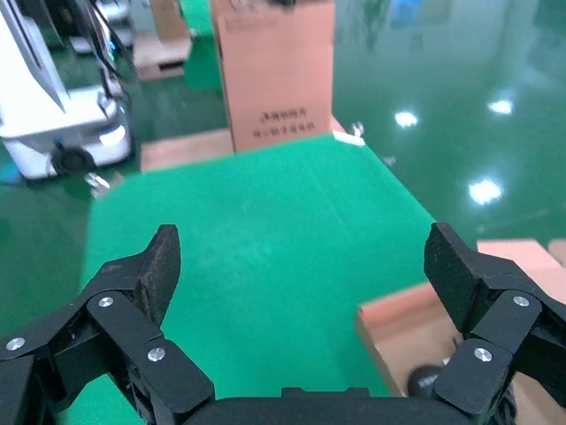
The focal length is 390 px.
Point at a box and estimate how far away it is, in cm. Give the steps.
Location: (273, 40)
Endpoints: (221, 76), (332, 76)
Size in pixels = 332 - 221 = 111 px
Actual size ≈ 39.1 cm
Distance from the camera = focal length * actual size / size in pixels = 390 * 39.1 / 111 = 137.4 cm
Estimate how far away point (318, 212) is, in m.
0.699
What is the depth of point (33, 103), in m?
1.793
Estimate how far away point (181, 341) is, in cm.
51.9
